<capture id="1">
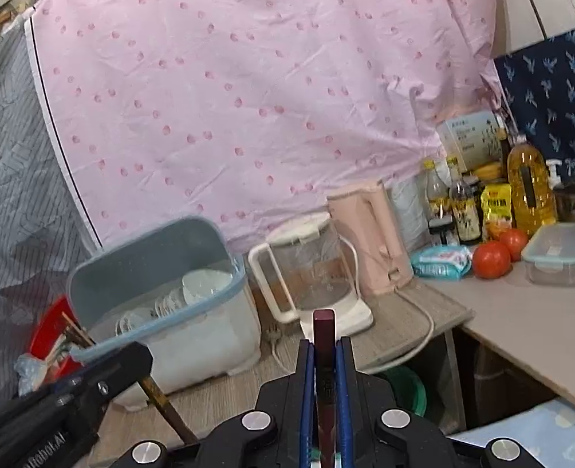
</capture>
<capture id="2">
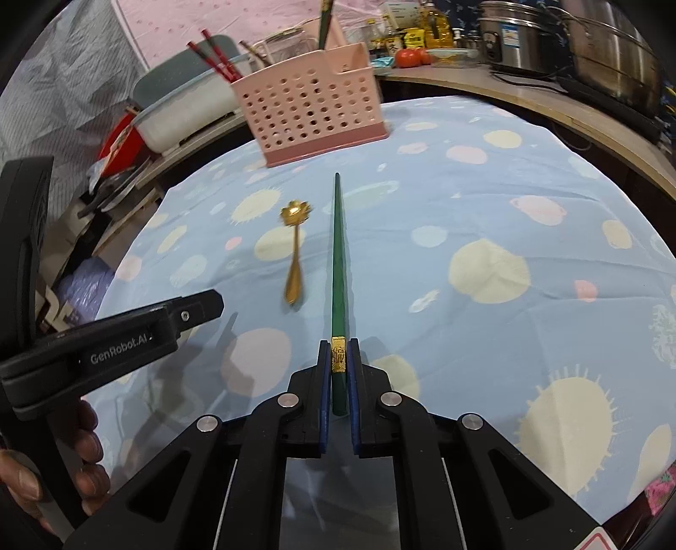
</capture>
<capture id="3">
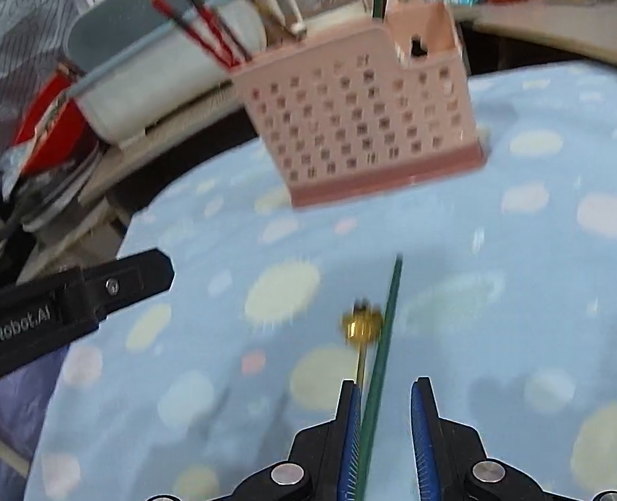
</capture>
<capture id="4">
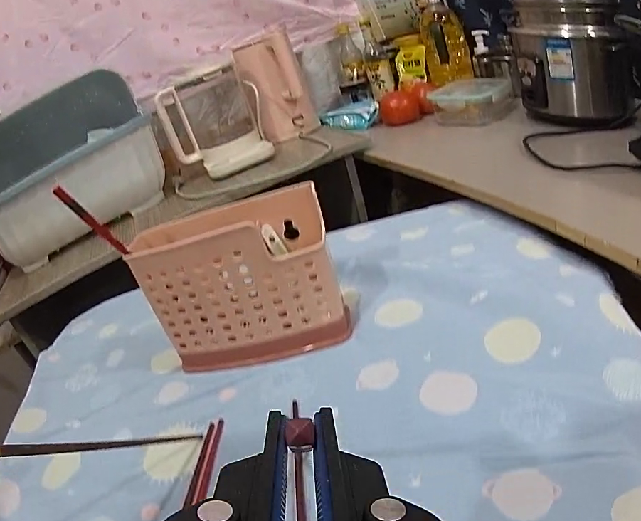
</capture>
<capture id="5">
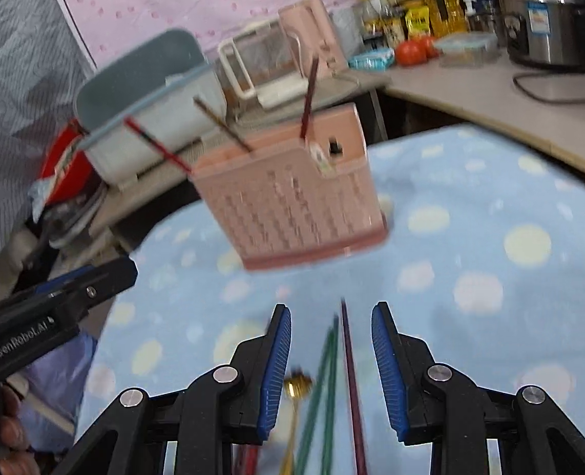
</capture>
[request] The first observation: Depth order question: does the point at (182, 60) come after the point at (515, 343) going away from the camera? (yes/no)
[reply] yes
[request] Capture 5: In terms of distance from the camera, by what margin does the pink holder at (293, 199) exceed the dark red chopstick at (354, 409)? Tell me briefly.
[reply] 10.4 centimeters, approximately.
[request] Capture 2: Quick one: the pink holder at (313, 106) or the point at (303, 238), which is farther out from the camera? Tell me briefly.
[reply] Farther: the pink holder at (313, 106)
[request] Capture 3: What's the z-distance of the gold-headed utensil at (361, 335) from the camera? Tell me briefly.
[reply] Roughly 24.1 centimeters.
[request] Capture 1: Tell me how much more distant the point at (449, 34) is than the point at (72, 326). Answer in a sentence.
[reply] Depth difference is 18.9 centimeters.
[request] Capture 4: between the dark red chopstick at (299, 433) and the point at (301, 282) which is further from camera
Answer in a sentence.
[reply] The point at (301, 282) lies farther out.
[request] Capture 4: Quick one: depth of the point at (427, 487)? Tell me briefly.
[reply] 26.7 centimeters.
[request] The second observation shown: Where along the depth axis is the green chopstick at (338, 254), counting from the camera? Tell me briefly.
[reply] Somewhere near 18.1 centimeters.
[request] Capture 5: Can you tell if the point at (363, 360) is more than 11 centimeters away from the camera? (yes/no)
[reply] yes
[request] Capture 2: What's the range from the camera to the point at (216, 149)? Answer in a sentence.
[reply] Its depth is about 61.9 centimeters.
